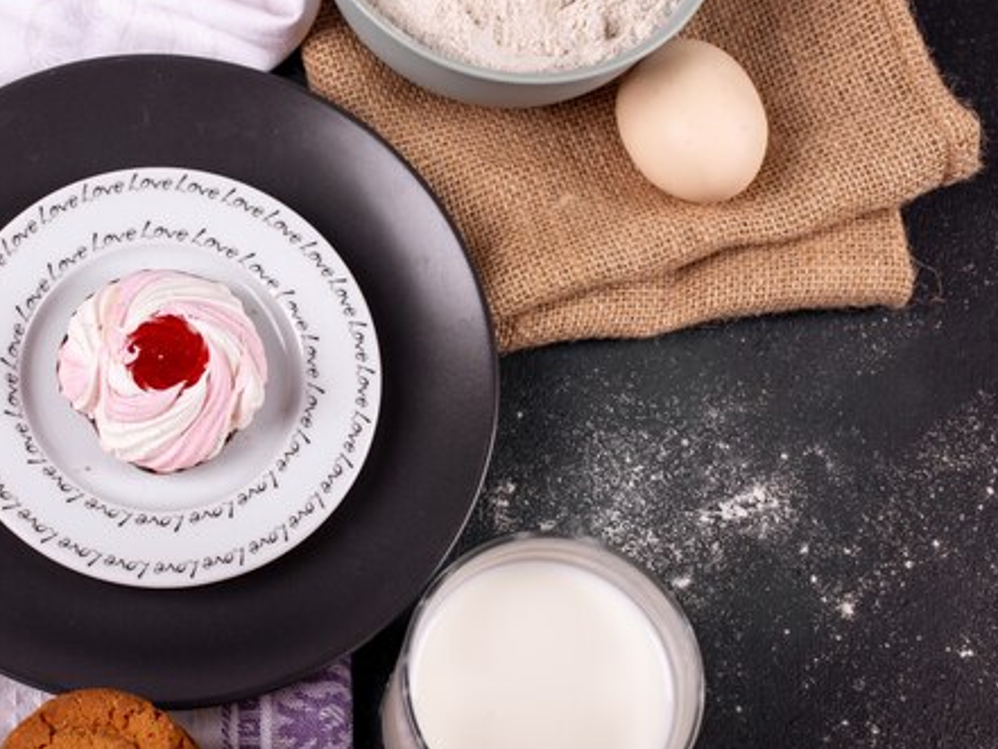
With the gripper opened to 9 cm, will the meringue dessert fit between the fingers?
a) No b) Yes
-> b
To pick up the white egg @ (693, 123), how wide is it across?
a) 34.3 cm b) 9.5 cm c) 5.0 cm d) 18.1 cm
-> c
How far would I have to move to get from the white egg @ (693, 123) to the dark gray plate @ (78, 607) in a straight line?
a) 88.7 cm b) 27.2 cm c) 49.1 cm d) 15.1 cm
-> b
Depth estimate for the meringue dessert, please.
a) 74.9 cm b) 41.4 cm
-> a
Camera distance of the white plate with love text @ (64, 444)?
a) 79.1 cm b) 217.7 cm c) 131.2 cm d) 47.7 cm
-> a
